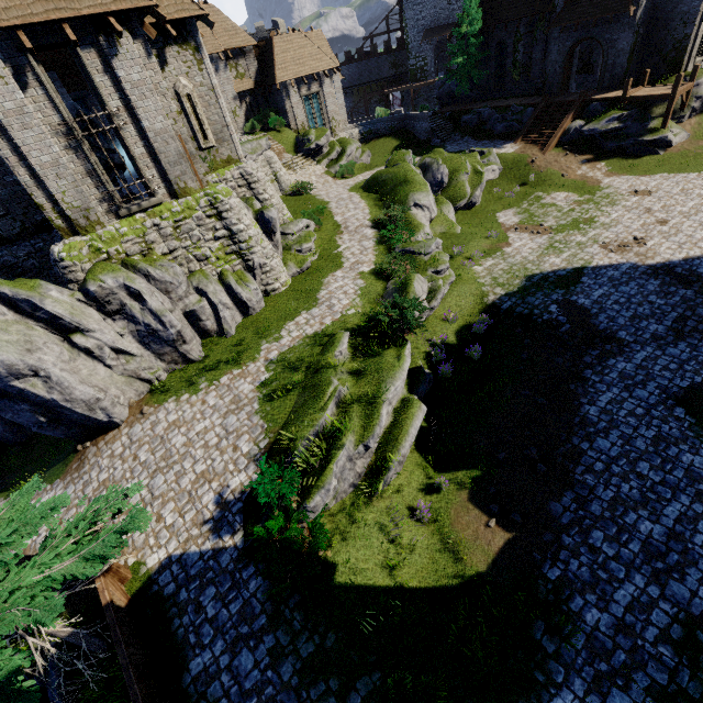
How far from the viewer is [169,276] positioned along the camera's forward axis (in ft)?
46.2

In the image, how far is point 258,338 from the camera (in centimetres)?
1500

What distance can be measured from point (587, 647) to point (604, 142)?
32544 millimetres

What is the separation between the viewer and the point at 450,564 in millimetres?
9383

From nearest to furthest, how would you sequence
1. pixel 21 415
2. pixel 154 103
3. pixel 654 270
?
pixel 21 415
pixel 154 103
pixel 654 270

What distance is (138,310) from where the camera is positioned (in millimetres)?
13180

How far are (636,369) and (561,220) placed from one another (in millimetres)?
13035

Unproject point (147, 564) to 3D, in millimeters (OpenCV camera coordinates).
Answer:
(-5579, 5820, 9625)

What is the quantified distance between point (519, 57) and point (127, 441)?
45.8m

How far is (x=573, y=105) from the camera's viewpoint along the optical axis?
2809cm

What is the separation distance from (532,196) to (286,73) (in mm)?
24220

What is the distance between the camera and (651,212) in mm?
20422

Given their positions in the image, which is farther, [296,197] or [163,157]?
[296,197]

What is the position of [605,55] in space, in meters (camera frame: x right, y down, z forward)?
(19.91, -23.17, 27.52)

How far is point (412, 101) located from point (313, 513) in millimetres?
60091

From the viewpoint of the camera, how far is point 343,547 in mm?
9117

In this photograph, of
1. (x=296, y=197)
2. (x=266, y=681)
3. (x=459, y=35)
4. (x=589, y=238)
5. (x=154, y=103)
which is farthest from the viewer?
(x=459, y=35)

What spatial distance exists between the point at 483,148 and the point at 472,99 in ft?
43.0

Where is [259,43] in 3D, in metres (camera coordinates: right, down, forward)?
(-8.50, -28.54, 32.56)

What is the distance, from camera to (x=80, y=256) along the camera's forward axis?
12.9 metres

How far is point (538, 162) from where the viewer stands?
2759cm

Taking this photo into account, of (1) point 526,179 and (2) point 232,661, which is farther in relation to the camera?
(1) point 526,179

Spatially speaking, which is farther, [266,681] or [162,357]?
[162,357]
